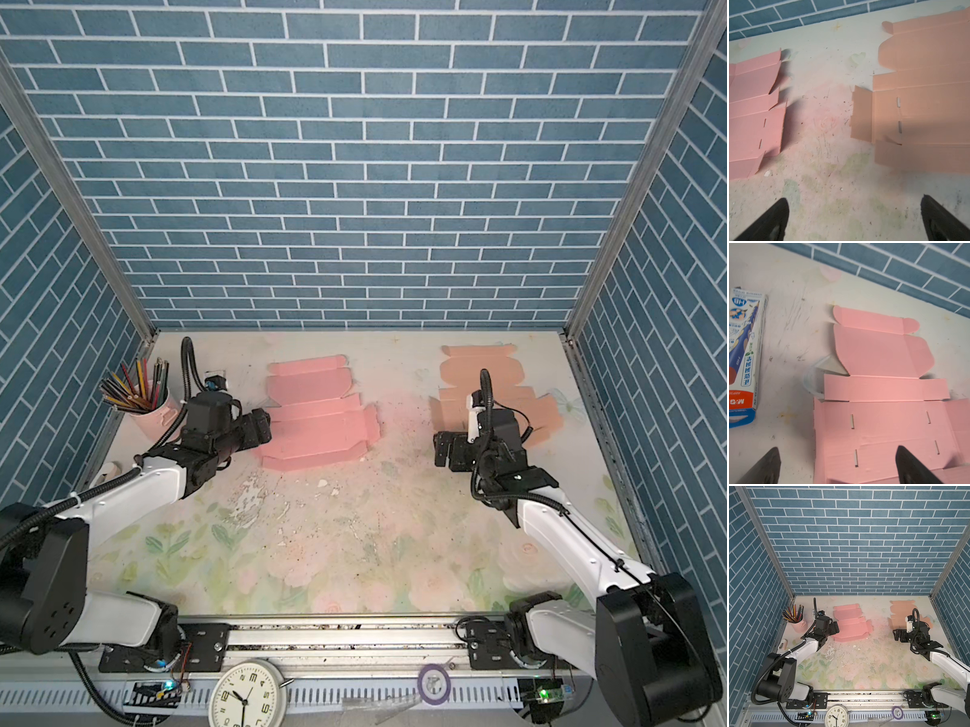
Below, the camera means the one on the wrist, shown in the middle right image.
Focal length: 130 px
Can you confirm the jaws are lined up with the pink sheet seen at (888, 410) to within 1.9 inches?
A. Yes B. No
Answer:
B
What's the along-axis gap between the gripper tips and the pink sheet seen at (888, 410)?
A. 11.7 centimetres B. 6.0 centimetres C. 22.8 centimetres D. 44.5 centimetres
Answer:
A
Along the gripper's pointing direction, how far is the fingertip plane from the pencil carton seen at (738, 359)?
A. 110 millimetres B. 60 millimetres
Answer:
A
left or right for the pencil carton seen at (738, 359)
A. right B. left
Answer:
B
